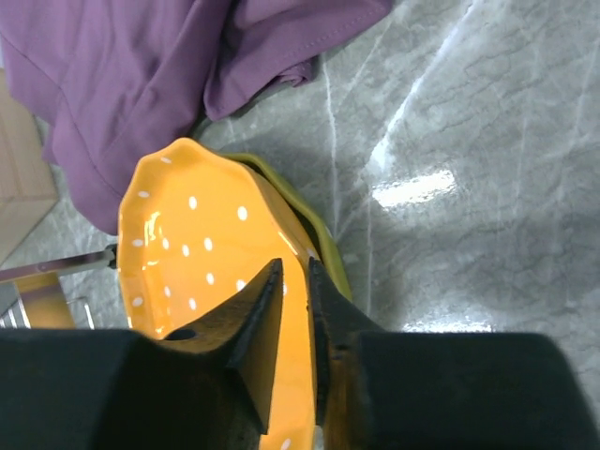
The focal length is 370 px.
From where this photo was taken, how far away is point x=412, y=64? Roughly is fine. 165 millimetres
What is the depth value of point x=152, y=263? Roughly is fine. 269 millimetres
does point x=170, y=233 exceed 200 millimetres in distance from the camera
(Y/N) Y
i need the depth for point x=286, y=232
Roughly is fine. 158 millimetres
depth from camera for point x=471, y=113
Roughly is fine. 154 millimetres
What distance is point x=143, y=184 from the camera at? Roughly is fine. 237 millimetres
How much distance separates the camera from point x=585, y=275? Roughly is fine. 139 millimetres
